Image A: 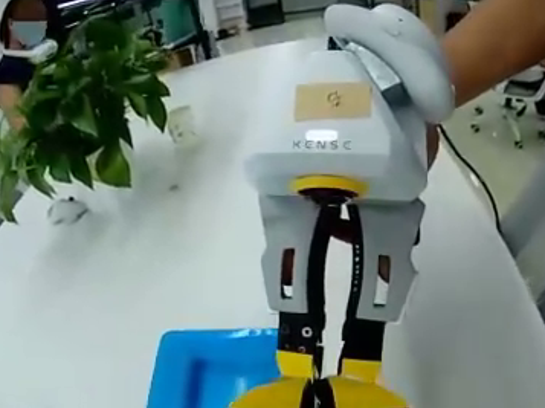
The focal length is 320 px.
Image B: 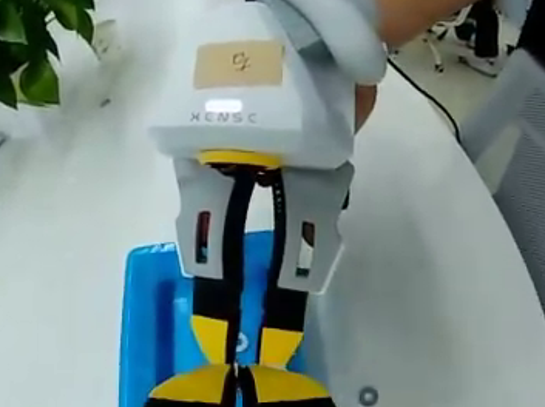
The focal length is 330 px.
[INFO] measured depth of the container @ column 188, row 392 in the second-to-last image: 26.5 centimeters.
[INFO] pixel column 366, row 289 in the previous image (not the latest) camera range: 15.0 centimeters.
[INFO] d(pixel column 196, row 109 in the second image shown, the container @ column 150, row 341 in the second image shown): 20.9 centimeters.
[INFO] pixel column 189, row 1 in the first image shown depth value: 142.6 centimeters.
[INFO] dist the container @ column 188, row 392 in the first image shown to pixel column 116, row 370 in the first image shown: 10.9 centimeters.
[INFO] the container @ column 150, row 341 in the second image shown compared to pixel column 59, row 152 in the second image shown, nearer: The container @ column 150, row 341 in the second image shown.
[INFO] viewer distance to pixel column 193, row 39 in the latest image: 8.9 centimeters.
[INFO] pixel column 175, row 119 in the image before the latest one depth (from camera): 66.3 centimeters.
